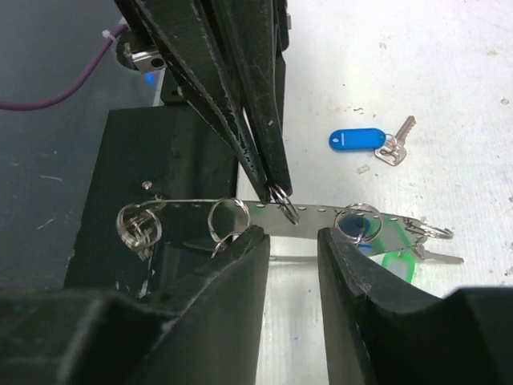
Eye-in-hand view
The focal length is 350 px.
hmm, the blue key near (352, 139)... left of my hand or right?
Right
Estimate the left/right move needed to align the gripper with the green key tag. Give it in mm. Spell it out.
Right seventy-seven millimetres
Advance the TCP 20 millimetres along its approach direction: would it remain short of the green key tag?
Yes
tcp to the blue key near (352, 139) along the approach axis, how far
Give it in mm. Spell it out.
One hundred forty-eight millimetres
